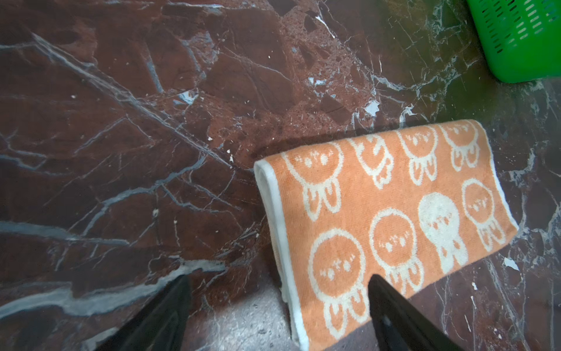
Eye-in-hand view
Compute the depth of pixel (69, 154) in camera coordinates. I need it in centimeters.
11.8 cm
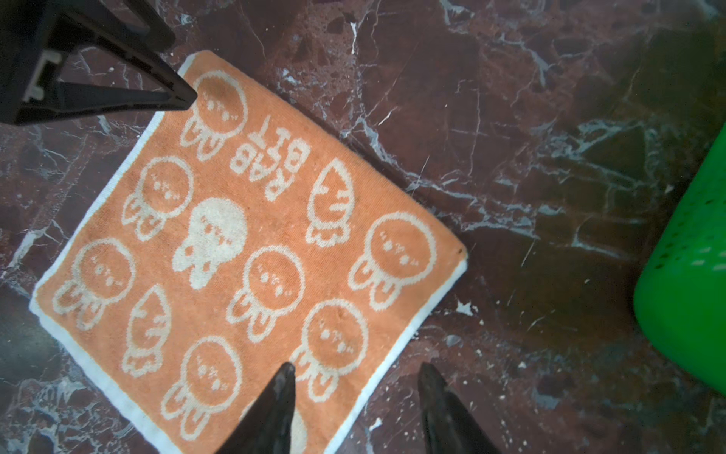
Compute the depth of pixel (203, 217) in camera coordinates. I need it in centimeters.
20.3 cm
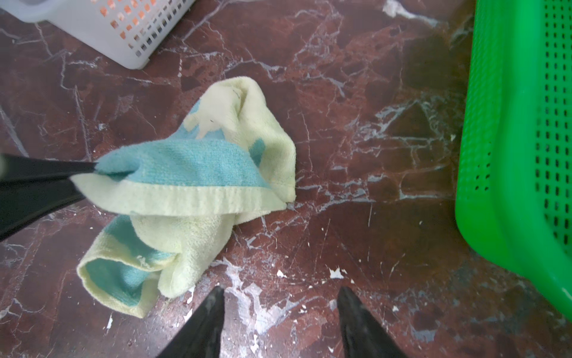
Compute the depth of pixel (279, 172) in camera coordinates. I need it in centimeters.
19.6 cm
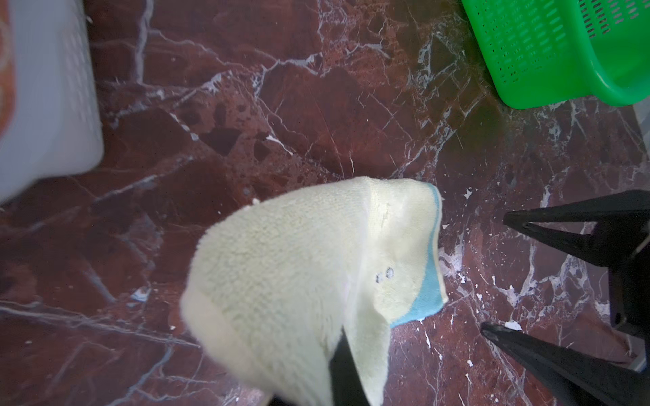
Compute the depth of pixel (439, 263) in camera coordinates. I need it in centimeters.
25.1 cm
